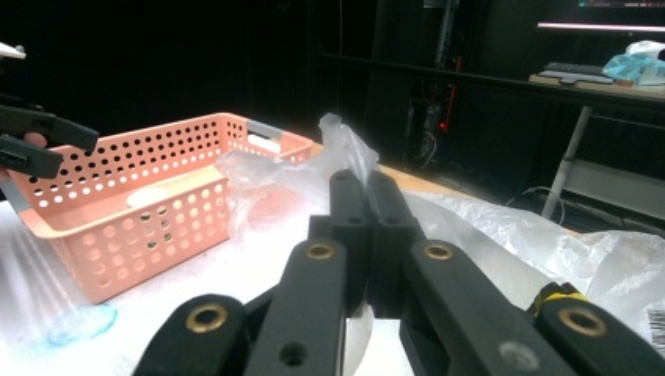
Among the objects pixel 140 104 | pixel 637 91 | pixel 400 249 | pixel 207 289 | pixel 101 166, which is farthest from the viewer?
pixel 140 104

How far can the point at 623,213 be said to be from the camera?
4.463 feet

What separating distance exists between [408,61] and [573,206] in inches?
38.29

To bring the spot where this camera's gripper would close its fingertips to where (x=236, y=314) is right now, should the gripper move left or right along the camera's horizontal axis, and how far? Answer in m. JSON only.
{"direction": "left", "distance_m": 0.025}

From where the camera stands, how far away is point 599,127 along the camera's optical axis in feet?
4.370

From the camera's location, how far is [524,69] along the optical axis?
5.683 ft

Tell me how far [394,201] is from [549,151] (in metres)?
1.741

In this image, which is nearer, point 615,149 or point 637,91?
point 637,91

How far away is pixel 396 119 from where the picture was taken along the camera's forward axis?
166.7 centimetres

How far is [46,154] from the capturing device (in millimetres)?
266

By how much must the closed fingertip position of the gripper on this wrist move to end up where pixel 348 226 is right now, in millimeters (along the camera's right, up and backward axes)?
(-5, -2, 32)

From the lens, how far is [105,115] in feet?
3.448

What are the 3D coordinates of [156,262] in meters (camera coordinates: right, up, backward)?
(-0.168, -0.071, -0.325)

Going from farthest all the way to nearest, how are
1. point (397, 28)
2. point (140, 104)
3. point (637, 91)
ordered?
point (397, 28) → point (140, 104) → point (637, 91)

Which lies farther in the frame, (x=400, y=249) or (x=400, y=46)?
(x=400, y=46)

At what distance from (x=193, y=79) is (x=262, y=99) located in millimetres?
326

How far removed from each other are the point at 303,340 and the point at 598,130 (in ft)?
5.526

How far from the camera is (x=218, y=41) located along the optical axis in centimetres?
126.7

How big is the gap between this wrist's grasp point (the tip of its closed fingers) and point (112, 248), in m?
0.266

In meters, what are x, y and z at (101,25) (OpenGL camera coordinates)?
(-0.663, 0.467, -0.973)

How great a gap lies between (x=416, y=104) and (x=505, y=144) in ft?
1.682

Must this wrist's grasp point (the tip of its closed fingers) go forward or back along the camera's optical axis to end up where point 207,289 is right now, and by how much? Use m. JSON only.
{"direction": "forward", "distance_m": 0.205}

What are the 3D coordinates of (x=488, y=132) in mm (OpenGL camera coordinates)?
(822, 292, -1785)

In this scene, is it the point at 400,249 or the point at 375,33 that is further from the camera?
the point at 375,33

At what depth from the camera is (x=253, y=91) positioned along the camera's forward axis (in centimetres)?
144.6

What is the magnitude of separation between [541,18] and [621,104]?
661mm

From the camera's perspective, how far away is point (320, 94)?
157.8 centimetres
